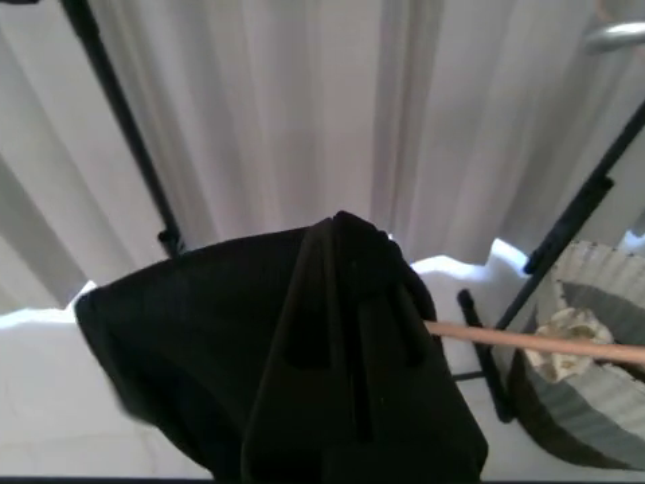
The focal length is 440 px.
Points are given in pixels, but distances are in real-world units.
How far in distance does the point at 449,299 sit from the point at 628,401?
643 mm

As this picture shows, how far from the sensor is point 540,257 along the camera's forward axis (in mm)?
906

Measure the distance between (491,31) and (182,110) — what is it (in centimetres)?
69.0

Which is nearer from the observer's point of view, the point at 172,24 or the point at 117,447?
the point at 172,24

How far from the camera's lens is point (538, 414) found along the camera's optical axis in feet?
3.561

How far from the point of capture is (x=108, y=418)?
1186mm

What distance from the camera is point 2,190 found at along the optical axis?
109.4 centimetres

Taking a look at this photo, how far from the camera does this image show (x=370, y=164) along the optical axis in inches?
48.23

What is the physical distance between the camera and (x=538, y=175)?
1.212m

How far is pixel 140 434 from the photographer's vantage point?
115.9 centimetres

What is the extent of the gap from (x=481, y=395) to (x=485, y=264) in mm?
453

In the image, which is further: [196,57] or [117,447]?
[117,447]

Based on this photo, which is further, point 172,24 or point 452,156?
point 452,156

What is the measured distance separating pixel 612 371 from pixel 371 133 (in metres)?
0.722

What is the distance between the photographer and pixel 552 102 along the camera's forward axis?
103.7cm

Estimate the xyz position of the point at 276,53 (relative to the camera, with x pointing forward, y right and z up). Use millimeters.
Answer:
(916, -98, 398)

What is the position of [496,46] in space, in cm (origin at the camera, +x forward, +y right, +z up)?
(91.9, 35.8, 40.4)

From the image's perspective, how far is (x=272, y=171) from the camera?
119.4 centimetres

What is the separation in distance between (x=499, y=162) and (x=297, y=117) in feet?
1.798

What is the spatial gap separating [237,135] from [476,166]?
2.075 feet

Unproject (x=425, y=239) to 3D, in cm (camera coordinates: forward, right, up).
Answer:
(142.3, 32.9, 0.6)
